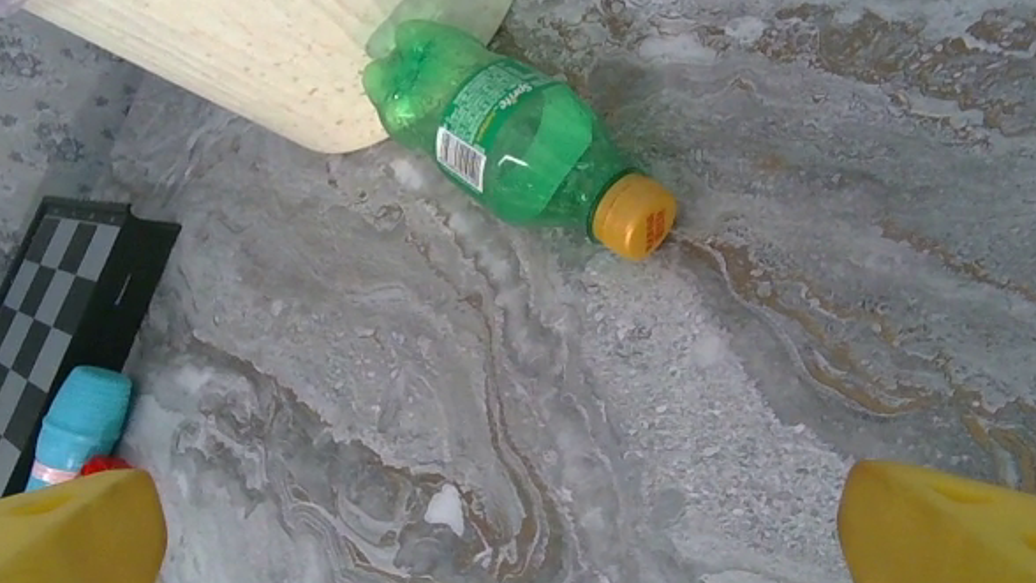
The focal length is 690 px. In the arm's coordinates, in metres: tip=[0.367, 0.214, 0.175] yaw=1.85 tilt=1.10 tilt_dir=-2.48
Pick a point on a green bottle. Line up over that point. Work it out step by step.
Green bottle: at (506, 129)
Going straight down, the gripper lands at: (809, 571)
Gap right in the image ≈ -0.060 m
Gap up in the image ≈ 0.154 m
Image right, in the arm's axes = (cos(yaw), sin(yaw)) = (cos(1.85), sin(1.85)) = (-0.276, 0.961)
Image up, in the arm's axes = (-sin(yaw), cos(yaw)) = (-0.961, -0.276)
Move = gap right × image right + gap up × image up = -0.060 × (-0.276, 0.961) + 0.154 × (-0.961, -0.276) = (-0.131, -0.100) m
Goal = tip + move = (0.367, 0.214) + (-0.131, -0.100) = (0.236, 0.114) m
Distance to move = √((-0.131)² + (-0.100)²) = 0.165 m
Lined up already (within 0.02 m)? 0.165 ≥ 0.02, so no
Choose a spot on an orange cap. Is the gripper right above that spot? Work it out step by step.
Orange cap: at (636, 214)
Going straight down, the gripper lands at: (809, 571)
Gap right in the image ≈ -0.023 m
Gap up in the image ≈ 0.115 m
Image right, in the arm's axes = (cos(yaw), sin(yaw)) = (cos(1.85), sin(1.85)) = (-0.276, 0.961)
Image up, in the arm's axes = (-sin(yaw), cos(yaw)) = (-0.961, -0.276)
Move = gap right × image right + gap up × image up = -0.023 × (-0.276, 0.961) + 0.115 × (-0.961, -0.276) = (-0.104, -0.054) m
Goal = tip + move = (0.367, 0.214) + (-0.104, -0.054) = (0.263, 0.160) m
Distance to move = √((-0.104)² + (-0.054)²) = 0.117 m
Lined up (within 0.02 m)? 0.117 ≥ 0.02, so no
